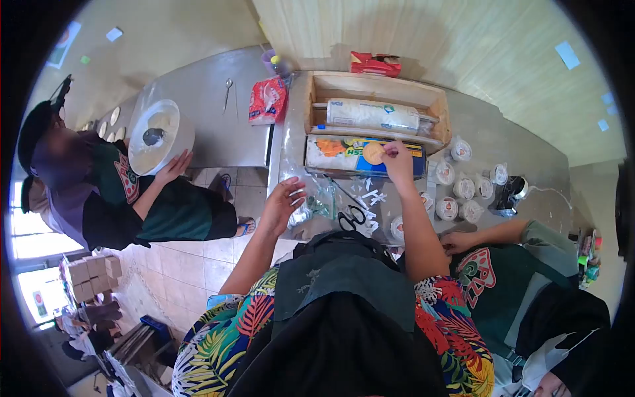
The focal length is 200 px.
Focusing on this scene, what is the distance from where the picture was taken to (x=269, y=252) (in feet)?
1.365

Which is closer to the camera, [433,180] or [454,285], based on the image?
[454,285]

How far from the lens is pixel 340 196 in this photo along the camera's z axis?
61.2 centimetres

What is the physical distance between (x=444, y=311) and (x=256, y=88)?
817 mm

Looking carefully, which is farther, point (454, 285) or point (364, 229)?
point (364, 229)

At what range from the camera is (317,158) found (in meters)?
0.516

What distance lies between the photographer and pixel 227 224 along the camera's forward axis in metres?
1.150

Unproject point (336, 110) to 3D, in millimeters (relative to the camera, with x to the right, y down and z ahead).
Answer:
(39, -262, 500)

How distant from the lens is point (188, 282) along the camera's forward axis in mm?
1440

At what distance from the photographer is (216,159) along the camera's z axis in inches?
28.49

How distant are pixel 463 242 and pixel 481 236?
2.45 inches

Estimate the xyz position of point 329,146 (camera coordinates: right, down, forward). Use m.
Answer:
(0.020, -0.163, 0.517)

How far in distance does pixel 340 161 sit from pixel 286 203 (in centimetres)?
17.6

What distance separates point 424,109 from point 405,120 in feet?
0.540

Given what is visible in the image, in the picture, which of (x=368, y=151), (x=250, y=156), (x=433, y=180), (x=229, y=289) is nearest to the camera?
(x=229, y=289)

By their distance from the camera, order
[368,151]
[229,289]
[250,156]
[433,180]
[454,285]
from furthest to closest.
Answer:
[250,156], [433,180], [368,151], [229,289], [454,285]

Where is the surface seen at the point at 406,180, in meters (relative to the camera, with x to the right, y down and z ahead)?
(0.185, -0.063, 0.416)

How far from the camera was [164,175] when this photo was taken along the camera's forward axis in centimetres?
48.1

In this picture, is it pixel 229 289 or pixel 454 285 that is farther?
pixel 229 289

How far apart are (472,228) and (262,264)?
0.777 m

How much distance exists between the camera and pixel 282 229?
0.440 meters

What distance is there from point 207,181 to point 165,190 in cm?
86.3

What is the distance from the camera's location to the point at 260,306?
0.740 ft
